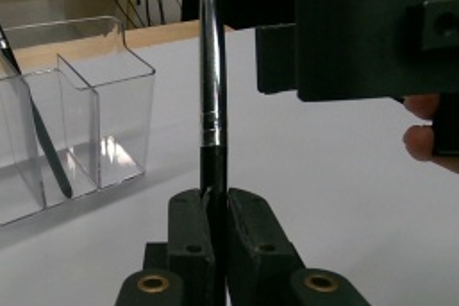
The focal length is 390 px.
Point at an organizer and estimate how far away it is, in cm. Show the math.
Position in the image: (90, 102)
Endpoints: (20, 28), (82, 196)
Size in pixels = √((82 - 20)² + (196 - 28)²) = 179 px
Physical size ≈ 11.4 cm
Depth = focal length · physical size / size in pixels = 390 · 11.4 / 179 = 24.8 cm
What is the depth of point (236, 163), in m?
0.330
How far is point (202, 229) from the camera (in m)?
0.082
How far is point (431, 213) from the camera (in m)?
0.311
